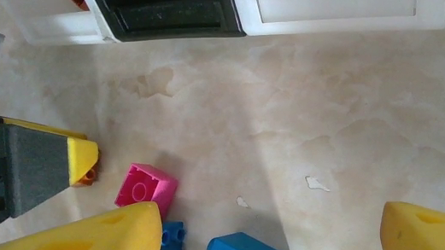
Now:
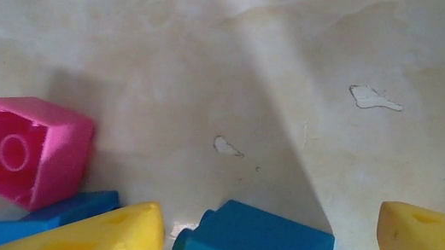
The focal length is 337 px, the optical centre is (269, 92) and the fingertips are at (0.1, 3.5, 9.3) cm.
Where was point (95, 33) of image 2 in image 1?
[185, 135]
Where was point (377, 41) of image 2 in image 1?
[320, 155]
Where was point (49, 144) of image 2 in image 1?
[158, 189]
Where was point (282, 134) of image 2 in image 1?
[270, 198]
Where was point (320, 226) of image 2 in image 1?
out of view
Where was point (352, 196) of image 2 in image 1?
[302, 235]
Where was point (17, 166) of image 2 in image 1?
[139, 199]
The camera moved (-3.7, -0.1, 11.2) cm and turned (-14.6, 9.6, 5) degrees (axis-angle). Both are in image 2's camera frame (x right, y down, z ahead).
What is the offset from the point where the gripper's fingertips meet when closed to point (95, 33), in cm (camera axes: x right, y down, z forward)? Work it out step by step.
Same point in image 1: (185, 135)
Lens distortion: small, but the point shifts too little to triangulate reliably
Depth by eye ≈ 13.4 cm
Right of the camera = (x - centre x) · depth / focal length = (95 - 269) · 13.4 / 337 = -6.9 cm
Down from the camera = (y - centre y) · depth / focal length = (33 - 92) · 13.4 / 337 = -2.3 cm
Offset = (right, down, depth) - fingertips = (-6.9, -2.3, 13.4) - (0.1, 3.5, 9.3) = (-7.0, -5.8, 4.1) cm
Between the fingers? no
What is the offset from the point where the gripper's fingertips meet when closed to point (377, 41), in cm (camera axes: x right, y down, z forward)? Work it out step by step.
Same point in image 1: (320, 155)
Lens distortion: small
Corrected for the turn = (320, 155) rotated by (14.6, -9.6, -5) degrees = (264, 66)
Disparity in x = 264 - 377 = -113 px
Pixels from centre = 264 - 269 = -5 px
Depth = (focal length · move right - pixels from centre · move ahead) / disparity = (337 · (-3.7) - (-5) · 11.2) / (-113) = (-1246.9 - (-56)) / (-113) = -1190.9 / (-113) = 10.5 cm
Right of the camera = (x - centre x) · depth / focal length = (377 - 269) · 10.5 / 337 = 3.4 cm
Down from the camera = (y - centre y) · depth / focal length = (41 - 92) · 10.5 / 337 = -1.6 cm
Offset = (right, down, depth) - fingertips = (3.4, -1.6, 10.5) - (0.1, 3.5, 9.3) = (3.3, -5.1, 1.2) cm
Between the fingers? no
